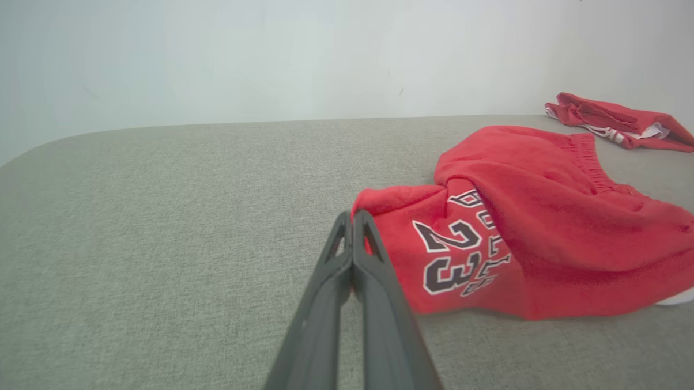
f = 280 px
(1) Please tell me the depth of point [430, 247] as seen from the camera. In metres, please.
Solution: 0.116
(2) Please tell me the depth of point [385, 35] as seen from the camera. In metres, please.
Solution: 0.543
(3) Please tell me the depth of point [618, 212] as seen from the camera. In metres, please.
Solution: 0.170
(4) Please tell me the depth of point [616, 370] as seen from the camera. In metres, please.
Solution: 0.148
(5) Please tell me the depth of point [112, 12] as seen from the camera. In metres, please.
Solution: 0.435
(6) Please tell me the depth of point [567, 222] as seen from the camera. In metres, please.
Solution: 0.170
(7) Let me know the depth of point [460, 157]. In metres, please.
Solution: 0.215
